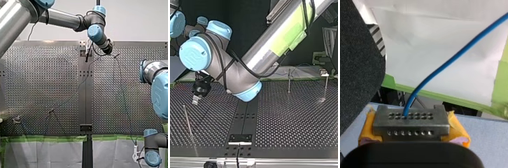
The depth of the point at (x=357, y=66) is 45.9 centimetres.
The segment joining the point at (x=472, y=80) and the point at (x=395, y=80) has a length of 20.5 centimetres.
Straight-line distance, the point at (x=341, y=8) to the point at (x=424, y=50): 18.8 centimetres.
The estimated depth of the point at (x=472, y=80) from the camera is 43.3 centimetres.
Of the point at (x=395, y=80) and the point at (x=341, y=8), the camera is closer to the point at (x=341, y=8).
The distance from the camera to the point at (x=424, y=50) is 44.3 centimetres.
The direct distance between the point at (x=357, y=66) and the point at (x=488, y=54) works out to 26.9 centimetres.
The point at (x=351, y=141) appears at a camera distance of 67.3 centimetres.
